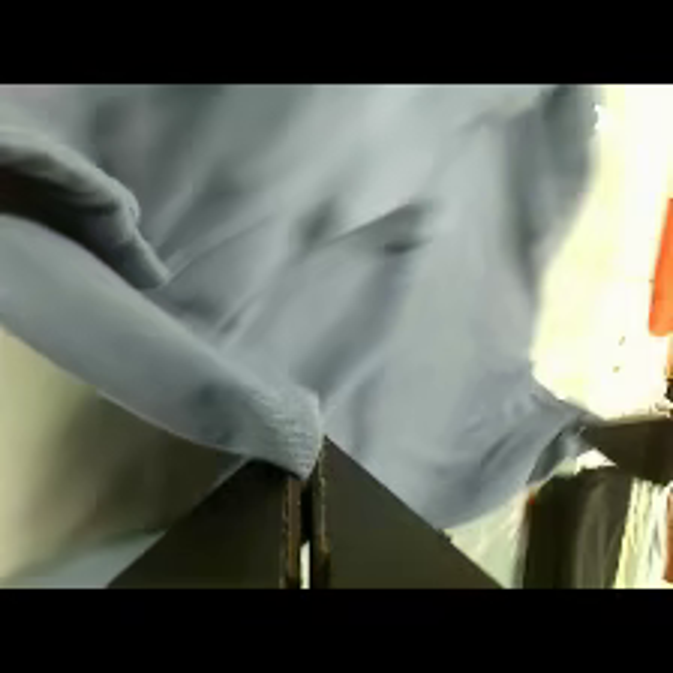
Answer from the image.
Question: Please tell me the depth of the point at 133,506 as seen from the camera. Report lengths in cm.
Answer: 29.2

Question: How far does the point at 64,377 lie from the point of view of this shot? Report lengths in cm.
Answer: 25.4

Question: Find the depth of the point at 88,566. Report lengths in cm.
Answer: 27.8

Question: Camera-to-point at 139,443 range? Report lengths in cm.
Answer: 28.8

